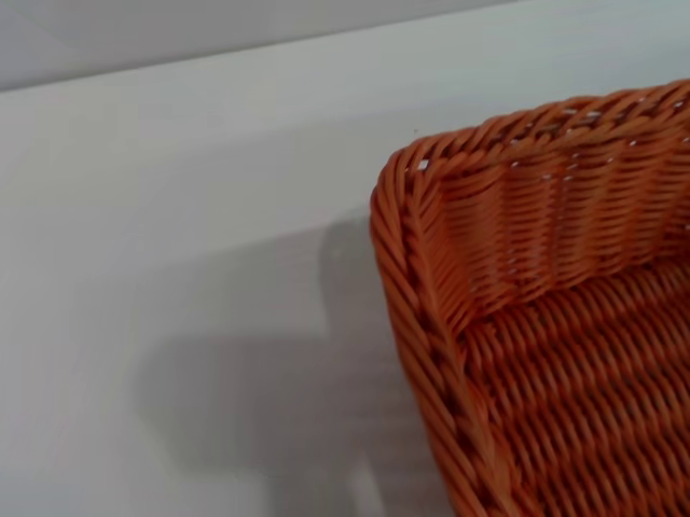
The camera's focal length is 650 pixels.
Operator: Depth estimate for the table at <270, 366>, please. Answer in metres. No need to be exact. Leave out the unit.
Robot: 0.29
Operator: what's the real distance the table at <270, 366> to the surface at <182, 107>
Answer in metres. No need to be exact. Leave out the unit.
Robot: 0.16
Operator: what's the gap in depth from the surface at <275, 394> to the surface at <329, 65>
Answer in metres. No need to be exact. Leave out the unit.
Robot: 0.10
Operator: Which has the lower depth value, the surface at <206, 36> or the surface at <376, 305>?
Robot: surface at <376, 305>
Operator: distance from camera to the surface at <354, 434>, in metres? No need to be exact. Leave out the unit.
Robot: 0.28
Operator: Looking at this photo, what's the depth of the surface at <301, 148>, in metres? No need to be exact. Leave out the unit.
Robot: 0.35
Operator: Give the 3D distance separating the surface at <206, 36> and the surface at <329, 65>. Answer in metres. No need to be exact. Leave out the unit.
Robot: 0.07
